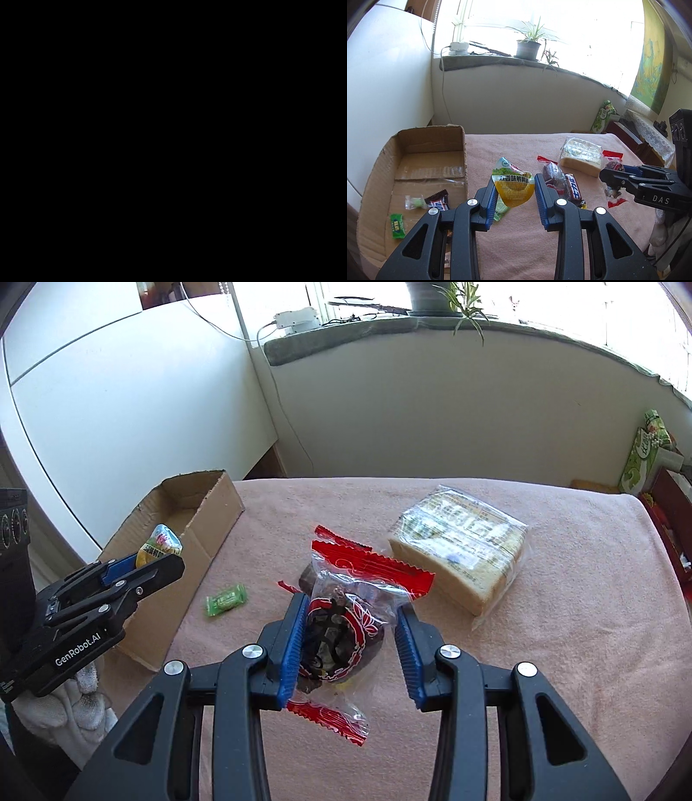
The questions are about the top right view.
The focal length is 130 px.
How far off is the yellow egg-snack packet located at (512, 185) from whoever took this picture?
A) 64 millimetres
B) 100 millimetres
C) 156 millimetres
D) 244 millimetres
B) 100 millimetres
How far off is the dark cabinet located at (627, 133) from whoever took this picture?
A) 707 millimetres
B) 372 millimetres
A) 707 millimetres
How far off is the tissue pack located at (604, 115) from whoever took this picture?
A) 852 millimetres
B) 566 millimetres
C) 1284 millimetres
A) 852 millimetres
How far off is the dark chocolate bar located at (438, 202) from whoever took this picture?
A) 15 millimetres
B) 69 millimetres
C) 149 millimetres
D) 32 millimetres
C) 149 millimetres
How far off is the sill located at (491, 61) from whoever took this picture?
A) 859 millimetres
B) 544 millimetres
B) 544 millimetres
